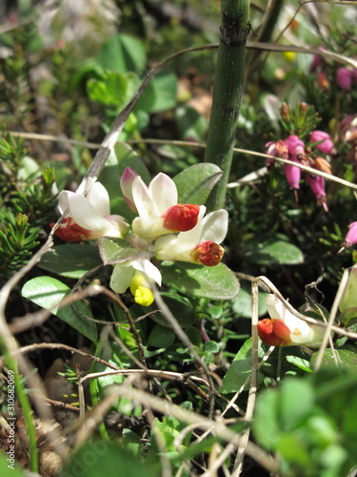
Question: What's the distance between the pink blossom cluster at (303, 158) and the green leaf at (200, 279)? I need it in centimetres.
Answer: 3.2

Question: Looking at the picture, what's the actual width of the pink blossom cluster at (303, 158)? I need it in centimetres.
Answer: 1.1

